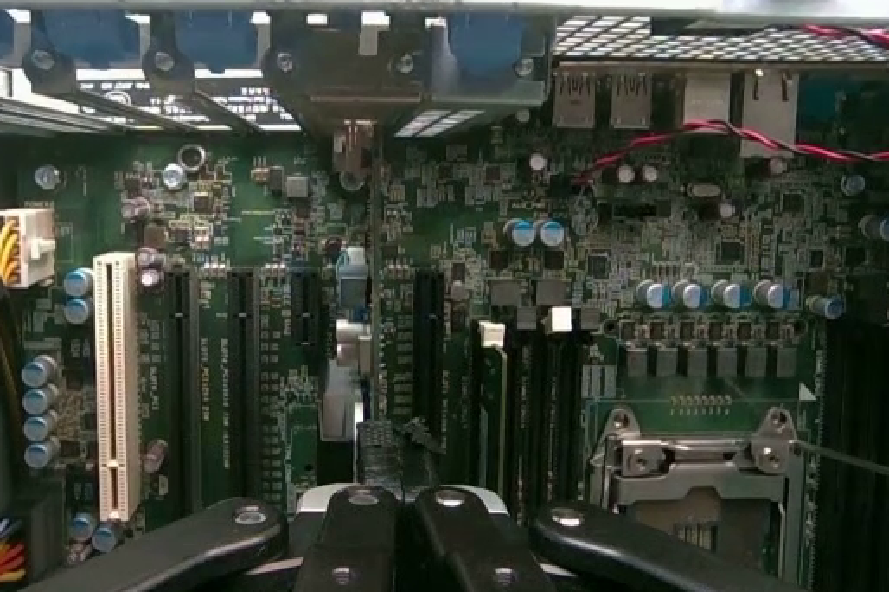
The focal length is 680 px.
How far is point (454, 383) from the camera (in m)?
0.231
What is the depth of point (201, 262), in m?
0.227
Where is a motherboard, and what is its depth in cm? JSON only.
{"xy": [595, 302], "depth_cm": 23.1}
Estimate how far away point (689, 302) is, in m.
0.225
